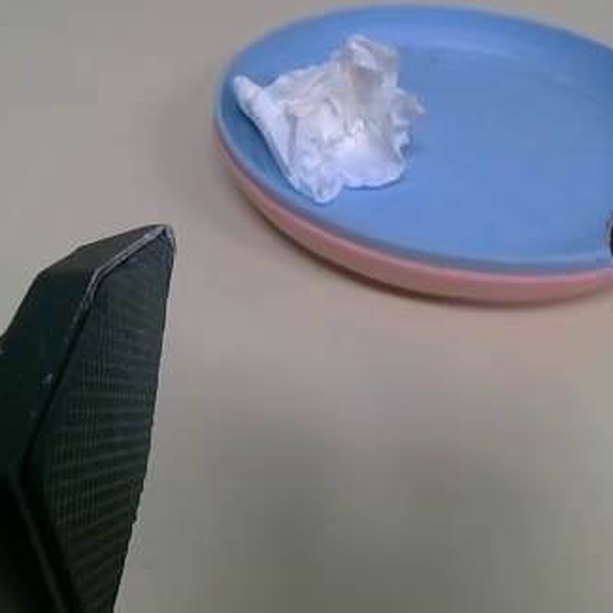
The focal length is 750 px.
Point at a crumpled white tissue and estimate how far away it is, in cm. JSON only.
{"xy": [334, 119], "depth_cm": 28.8}
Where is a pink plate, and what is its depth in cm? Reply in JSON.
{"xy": [476, 278], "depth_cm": 22.5}
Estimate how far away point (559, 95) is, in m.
0.356
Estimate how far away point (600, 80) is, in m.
0.351
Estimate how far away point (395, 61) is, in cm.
29.3
